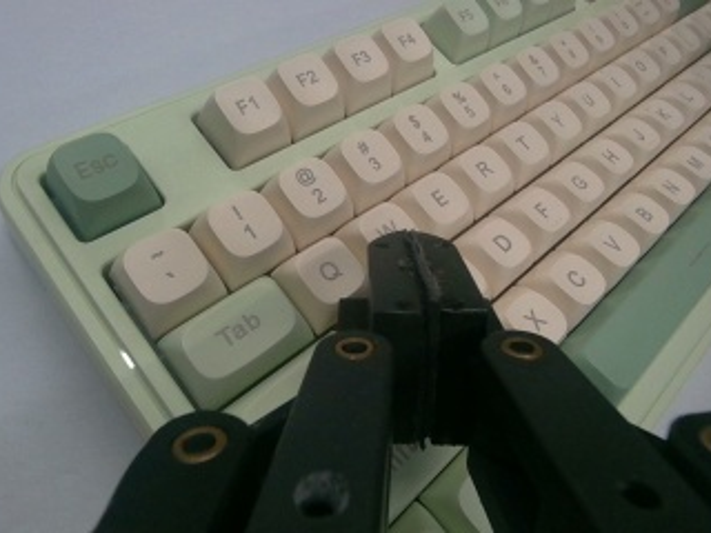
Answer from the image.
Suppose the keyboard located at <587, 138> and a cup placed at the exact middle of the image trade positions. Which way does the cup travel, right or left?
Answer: Right.
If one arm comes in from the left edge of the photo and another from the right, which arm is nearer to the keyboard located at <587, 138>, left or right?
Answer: Right.
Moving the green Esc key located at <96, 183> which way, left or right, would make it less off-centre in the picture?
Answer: Right.
